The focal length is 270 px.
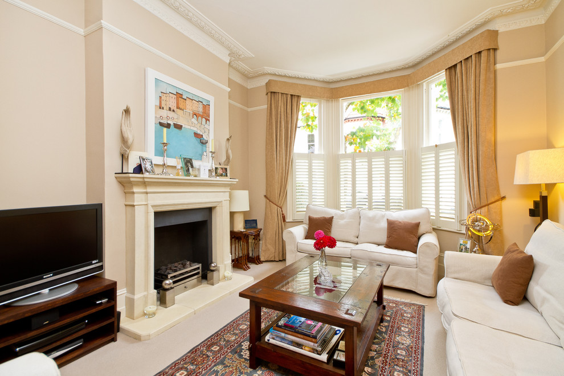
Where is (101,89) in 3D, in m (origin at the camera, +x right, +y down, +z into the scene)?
(-1.58, -0.87, 2.37)

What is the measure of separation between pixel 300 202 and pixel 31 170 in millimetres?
3498

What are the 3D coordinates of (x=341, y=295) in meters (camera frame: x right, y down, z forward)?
(0.42, 0.76, 1.89)

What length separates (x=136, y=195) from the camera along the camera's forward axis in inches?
96.7

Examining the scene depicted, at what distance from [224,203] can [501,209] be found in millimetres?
3288

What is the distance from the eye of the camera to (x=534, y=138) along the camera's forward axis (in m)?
2.92

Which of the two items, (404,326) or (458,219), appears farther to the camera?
(458,219)

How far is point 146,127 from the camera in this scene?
2695 mm

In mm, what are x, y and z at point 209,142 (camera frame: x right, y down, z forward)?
(-931, -592, 3477)

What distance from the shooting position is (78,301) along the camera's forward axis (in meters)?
2.19

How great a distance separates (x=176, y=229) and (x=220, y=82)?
2.05 m

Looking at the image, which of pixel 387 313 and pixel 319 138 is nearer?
pixel 387 313

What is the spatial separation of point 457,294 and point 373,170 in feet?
8.77

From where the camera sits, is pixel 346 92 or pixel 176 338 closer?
pixel 176 338

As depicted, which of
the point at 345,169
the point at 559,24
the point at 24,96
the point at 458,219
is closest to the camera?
the point at 24,96

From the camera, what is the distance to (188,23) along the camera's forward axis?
3152mm

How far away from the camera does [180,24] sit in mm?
3080

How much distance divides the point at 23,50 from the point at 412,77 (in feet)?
14.9

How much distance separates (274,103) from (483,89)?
2.88 m

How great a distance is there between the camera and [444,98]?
379 cm

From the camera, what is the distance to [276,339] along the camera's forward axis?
184cm

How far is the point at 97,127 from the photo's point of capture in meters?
2.42

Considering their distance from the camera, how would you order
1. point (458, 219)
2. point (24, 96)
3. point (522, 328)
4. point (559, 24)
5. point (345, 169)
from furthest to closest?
1. point (345, 169)
2. point (458, 219)
3. point (559, 24)
4. point (24, 96)
5. point (522, 328)
